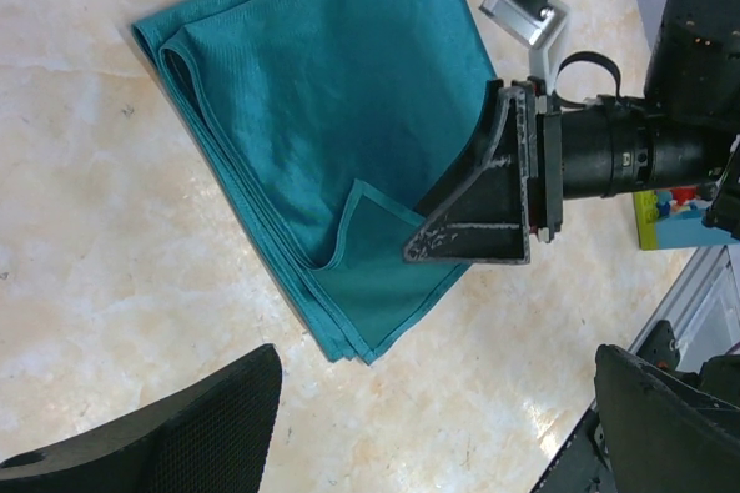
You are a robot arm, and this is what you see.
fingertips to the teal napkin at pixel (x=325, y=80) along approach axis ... 25.4 centimetres
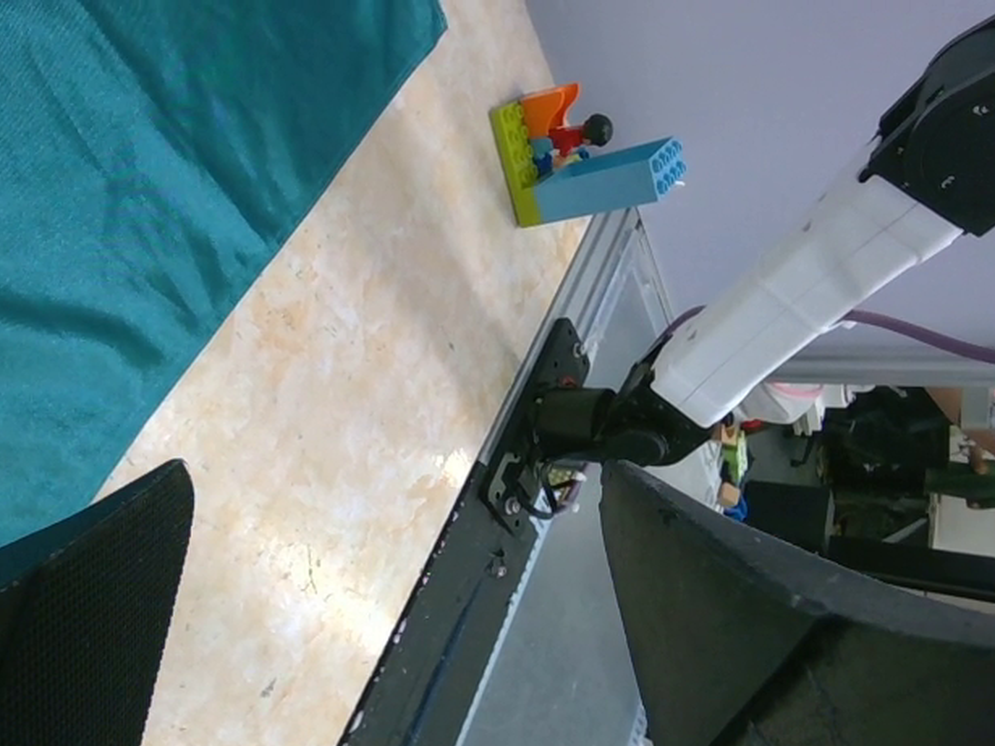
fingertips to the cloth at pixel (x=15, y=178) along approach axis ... 16.5 centimetres
